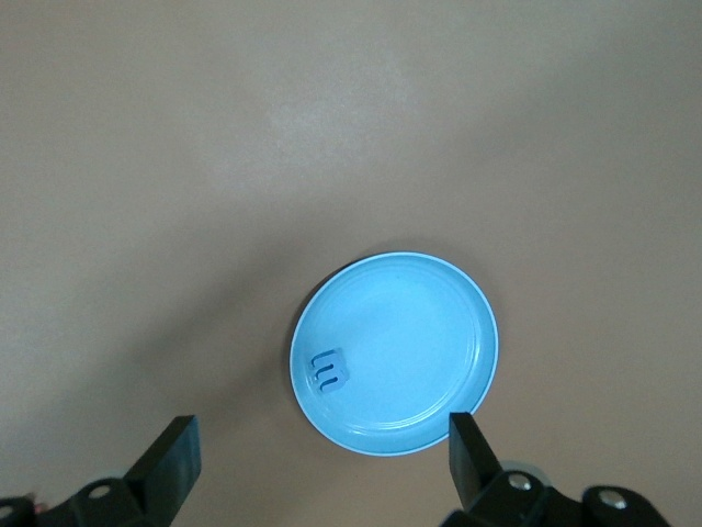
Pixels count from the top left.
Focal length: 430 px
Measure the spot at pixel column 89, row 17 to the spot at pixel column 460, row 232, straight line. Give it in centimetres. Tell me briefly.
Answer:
roughly 35.2 cm
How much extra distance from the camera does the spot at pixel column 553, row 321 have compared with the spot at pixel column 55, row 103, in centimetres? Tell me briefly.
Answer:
by 11.1 cm
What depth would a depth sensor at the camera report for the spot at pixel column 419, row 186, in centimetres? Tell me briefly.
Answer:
I'd say 38.9 cm.
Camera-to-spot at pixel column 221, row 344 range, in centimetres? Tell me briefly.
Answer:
Close to 38.4 cm.
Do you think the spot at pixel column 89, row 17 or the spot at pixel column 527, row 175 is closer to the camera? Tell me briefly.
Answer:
That would be the spot at pixel column 89, row 17.
